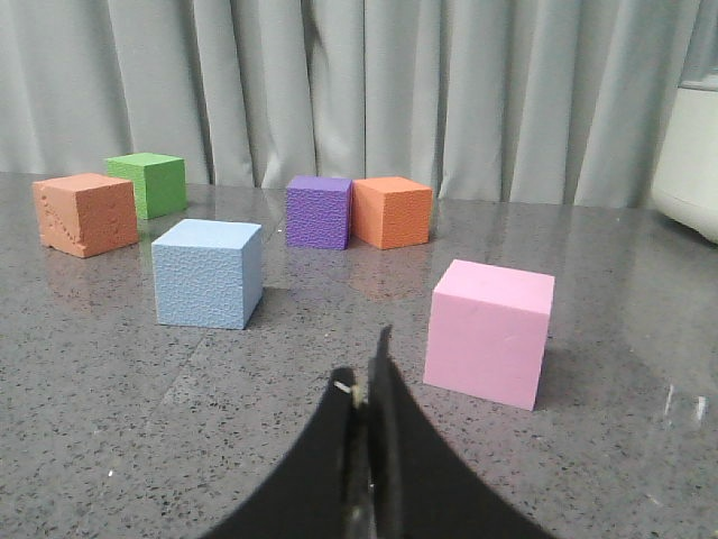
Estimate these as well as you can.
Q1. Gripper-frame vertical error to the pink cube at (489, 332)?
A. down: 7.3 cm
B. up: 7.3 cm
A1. A

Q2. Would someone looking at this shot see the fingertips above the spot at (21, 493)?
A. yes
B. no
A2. A

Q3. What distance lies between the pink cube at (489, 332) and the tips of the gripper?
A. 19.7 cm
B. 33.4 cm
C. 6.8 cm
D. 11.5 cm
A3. A

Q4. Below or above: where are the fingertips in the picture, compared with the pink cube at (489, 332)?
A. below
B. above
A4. A

